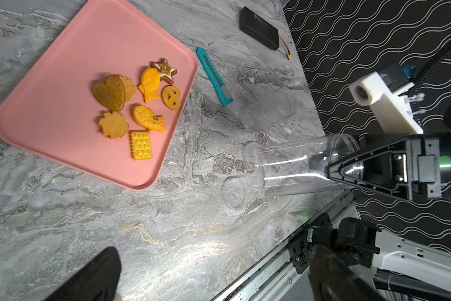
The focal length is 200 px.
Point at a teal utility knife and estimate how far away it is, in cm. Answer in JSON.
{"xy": [225, 96], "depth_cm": 47.0}
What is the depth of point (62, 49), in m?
0.31
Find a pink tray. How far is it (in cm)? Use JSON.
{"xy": [48, 115], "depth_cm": 28.4}
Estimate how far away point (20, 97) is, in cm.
27.2
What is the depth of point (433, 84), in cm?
51.8
